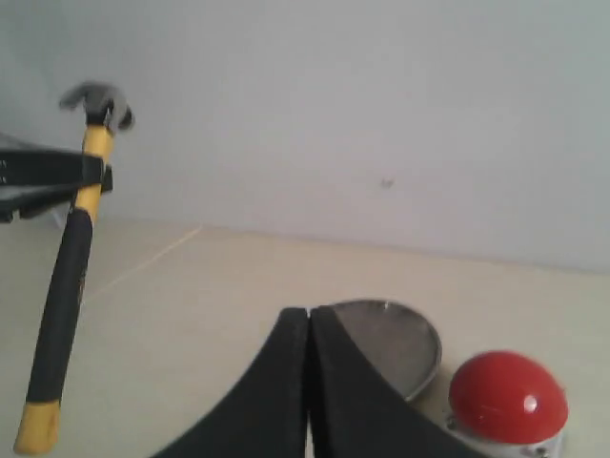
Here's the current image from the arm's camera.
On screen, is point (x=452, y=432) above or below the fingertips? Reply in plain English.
Point (x=452, y=432) appears below the fingertips in the photo.
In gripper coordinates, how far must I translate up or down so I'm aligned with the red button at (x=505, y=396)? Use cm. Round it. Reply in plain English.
The up/down offset of the red button at (x=505, y=396) from the tool axis, in the end effector's frame, is 20 centimeters down.
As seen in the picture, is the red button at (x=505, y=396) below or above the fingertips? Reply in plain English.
The red button at (x=505, y=396) appears below the fingertips in the picture.
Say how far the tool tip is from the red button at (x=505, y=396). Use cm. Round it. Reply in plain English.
The distance separating the red button at (x=505, y=396) from the fingertips is 33 centimeters.
